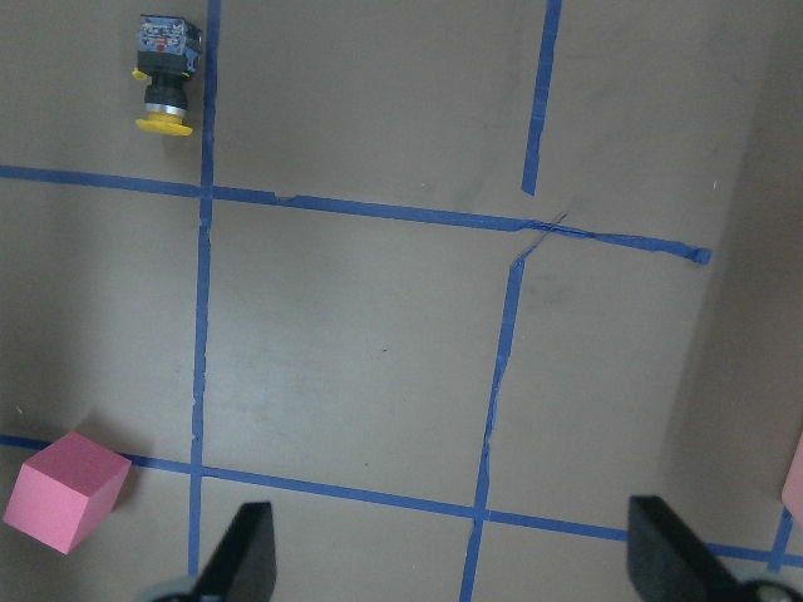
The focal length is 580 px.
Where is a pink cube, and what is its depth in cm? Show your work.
Pixel: (68, 485)
Opposite edges: (21, 468), (108, 512)
Apparent size = sqrt((108 - 21)^2 + (512 - 468)^2) = 97 px
Actual size ≈ 8.1 cm
Depth = focal length * actual size / apparent size = 580 * 8.1 / 97 = 48.4 cm
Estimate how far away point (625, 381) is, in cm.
44.6
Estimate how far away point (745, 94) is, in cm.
39.7
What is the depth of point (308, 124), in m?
0.43
